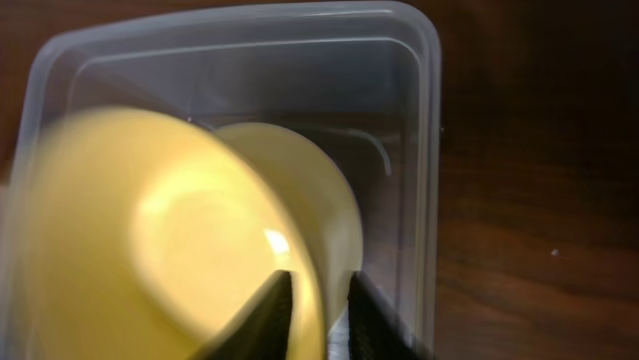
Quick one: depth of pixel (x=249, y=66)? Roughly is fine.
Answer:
It's roughly 20 cm from the lens.
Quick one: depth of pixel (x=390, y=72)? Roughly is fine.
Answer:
It's roughly 20 cm from the lens.
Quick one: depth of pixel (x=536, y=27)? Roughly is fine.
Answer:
It's roughly 18 cm from the lens.
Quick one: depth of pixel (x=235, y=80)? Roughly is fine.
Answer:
It's roughly 21 cm from the lens.
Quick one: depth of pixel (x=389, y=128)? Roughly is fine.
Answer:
It's roughly 20 cm from the lens.
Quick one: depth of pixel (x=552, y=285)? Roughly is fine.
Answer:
It's roughly 17 cm from the lens.
